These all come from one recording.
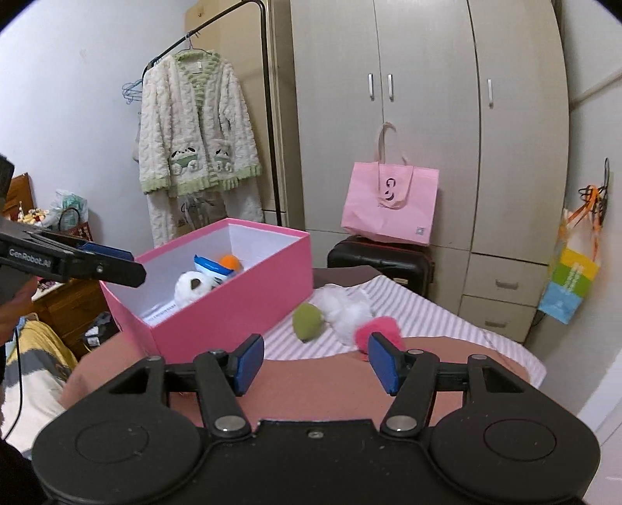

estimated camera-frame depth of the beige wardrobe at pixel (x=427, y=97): 807 millimetres
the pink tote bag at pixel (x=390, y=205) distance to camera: 928 millimetres
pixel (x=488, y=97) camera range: 707 millimetres
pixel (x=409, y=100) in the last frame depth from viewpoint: 840 millimetres
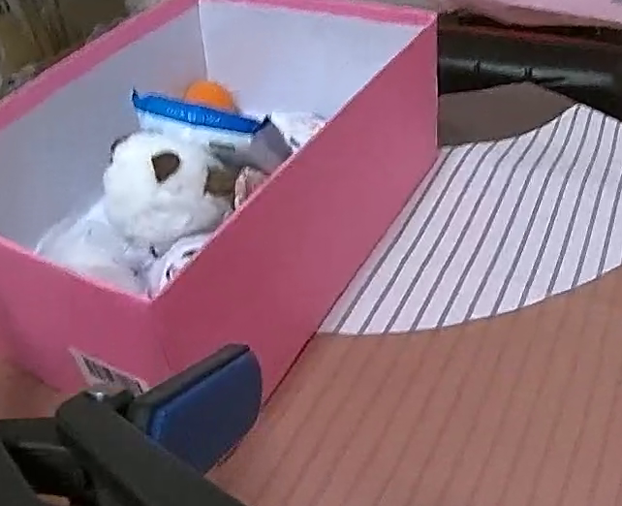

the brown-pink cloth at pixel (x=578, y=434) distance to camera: 316 millimetres
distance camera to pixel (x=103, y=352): 305 millimetres
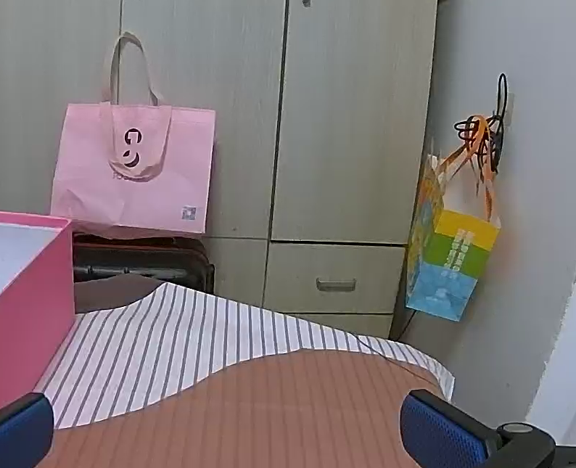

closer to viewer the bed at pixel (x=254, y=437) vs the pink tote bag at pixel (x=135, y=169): the bed
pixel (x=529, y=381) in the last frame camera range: 734 millimetres
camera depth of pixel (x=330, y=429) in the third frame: 416 millimetres
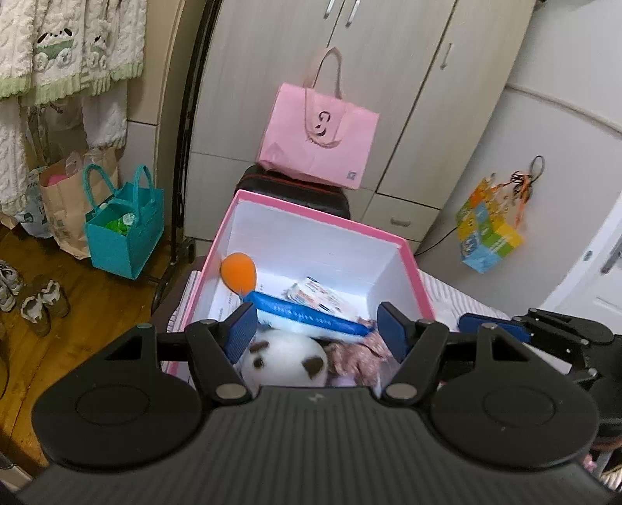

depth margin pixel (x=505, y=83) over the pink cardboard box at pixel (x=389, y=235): 499 millimetres
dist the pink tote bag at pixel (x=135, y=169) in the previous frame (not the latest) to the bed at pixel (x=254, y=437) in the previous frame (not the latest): 754 millimetres
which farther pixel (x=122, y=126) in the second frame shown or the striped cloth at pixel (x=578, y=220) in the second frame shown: pixel (x=122, y=126) in the second frame shown
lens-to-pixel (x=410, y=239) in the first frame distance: 901 millimetres
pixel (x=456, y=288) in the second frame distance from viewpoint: 404 millimetres
